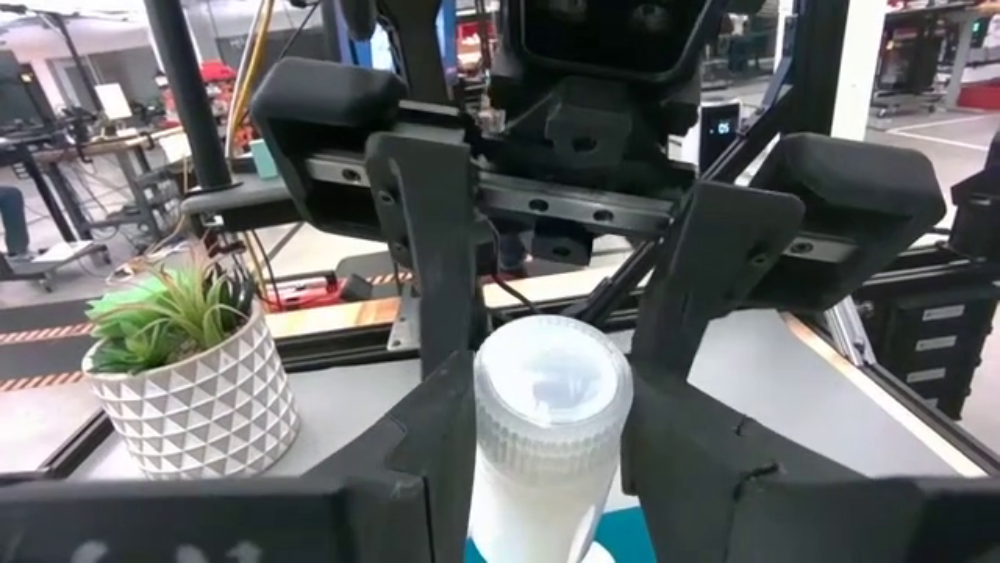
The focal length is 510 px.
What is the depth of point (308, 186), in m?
0.163
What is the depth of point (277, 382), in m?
0.432
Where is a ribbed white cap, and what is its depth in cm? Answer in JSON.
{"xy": [553, 372], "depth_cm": 9.7}
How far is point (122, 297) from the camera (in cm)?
38.2
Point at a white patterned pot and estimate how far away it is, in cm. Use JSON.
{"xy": [203, 415], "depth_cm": 37.7}
